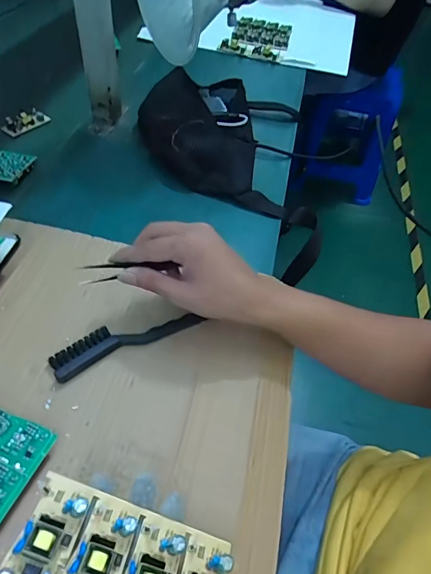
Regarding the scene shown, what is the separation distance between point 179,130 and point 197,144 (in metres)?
0.032

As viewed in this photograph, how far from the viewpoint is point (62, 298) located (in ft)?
1.378

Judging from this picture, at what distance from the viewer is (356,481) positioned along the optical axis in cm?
45.8

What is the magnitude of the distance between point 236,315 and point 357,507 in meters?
0.257

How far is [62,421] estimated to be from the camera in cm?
33.9

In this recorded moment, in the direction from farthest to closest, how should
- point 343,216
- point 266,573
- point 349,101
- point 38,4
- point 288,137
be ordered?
point 343,216 > point 349,101 > point 38,4 > point 288,137 > point 266,573

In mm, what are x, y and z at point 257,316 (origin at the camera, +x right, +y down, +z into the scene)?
(38, 27, 363)

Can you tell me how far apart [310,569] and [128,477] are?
9.83 inches

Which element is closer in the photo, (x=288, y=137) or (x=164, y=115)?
(x=164, y=115)

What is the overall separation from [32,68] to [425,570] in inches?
33.19

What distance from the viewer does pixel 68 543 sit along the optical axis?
24.3cm

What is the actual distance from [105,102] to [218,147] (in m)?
0.198

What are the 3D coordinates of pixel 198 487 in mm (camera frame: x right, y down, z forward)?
(-14, 165, 328)

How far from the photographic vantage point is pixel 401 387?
41.9 cm

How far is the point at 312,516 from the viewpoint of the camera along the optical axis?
0.460m

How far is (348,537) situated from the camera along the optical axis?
1.359 feet

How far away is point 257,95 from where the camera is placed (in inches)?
33.44

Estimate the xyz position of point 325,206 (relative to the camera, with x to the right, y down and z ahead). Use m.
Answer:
(0.438, -0.323, 1.565)

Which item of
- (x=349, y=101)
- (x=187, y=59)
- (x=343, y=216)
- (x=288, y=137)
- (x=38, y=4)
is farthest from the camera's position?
(x=343, y=216)

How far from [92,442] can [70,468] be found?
2.6 cm

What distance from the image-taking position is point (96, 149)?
0.560 meters

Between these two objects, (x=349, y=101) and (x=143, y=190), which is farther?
(x=349, y=101)

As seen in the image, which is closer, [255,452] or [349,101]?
[255,452]
